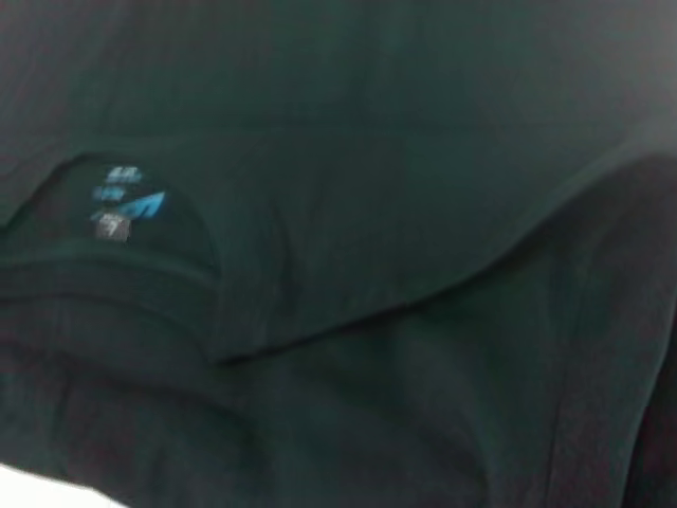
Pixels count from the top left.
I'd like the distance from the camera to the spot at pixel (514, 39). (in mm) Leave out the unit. 278
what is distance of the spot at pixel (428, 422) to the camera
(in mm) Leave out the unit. 229
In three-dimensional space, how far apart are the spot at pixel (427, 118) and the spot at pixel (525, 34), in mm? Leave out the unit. 53
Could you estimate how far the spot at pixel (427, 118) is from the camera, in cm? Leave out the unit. 28.5
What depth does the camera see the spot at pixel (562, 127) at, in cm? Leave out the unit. 26.0
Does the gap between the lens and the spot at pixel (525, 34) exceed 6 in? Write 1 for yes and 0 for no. 1
